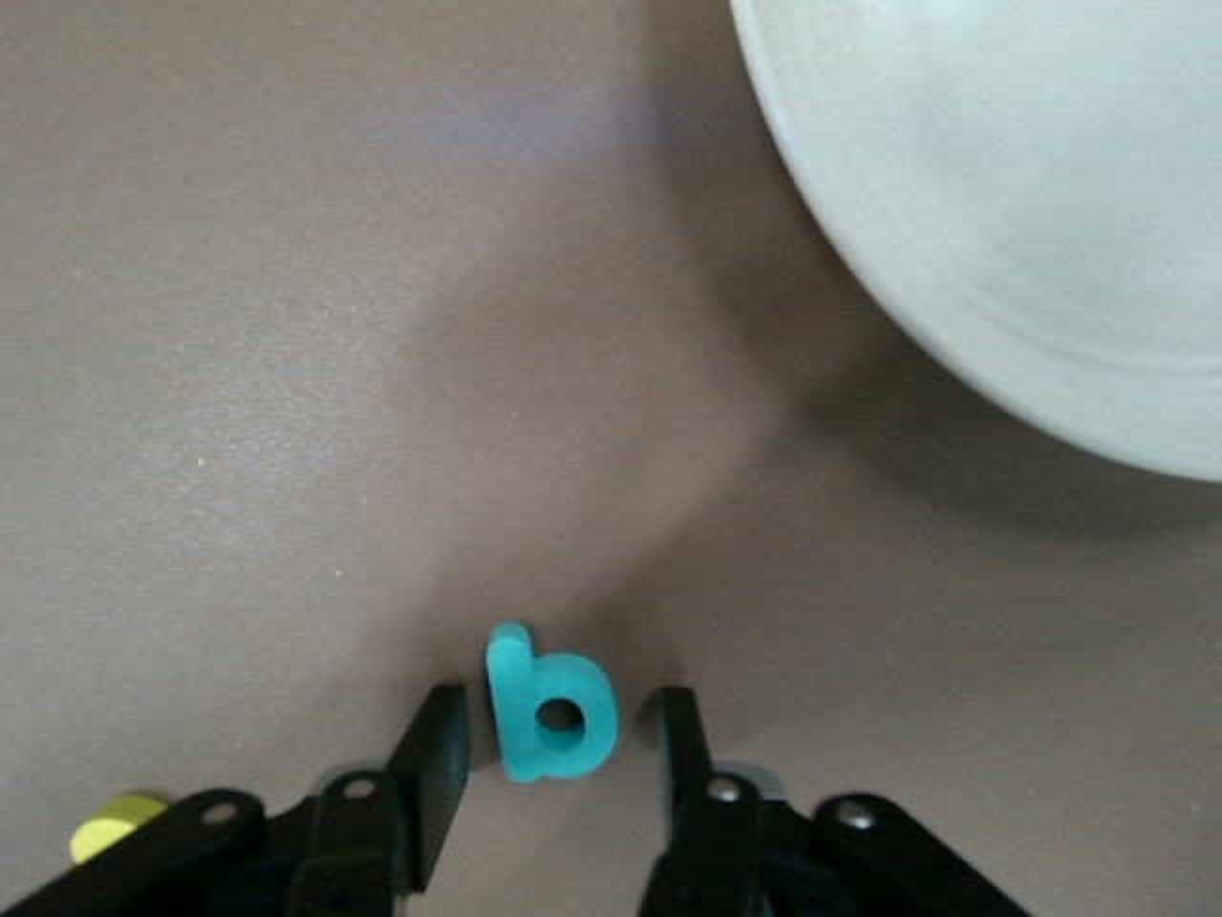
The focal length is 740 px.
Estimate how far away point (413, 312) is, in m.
0.143
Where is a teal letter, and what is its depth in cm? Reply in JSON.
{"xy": [537, 749], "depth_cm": 15.2}
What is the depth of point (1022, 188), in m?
0.137
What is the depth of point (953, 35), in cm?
13.3
